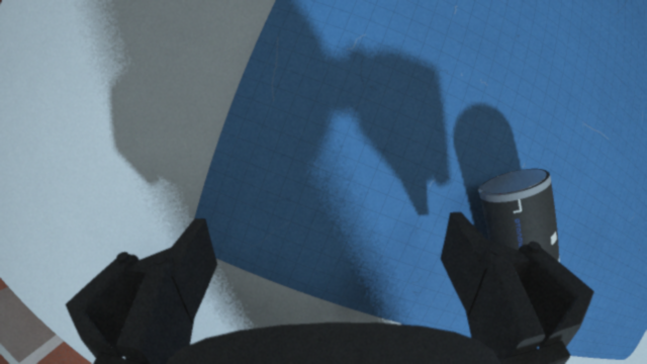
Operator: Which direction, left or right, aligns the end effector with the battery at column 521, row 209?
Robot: Right
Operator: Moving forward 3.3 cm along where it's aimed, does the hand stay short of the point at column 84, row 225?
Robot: No
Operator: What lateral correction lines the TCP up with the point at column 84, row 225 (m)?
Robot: 0.140 m to the left
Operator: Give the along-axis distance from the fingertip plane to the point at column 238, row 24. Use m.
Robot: About 0.050 m
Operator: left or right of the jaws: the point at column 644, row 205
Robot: Right
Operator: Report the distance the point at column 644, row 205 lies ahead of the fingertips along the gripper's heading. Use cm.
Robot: About 1.6 cm
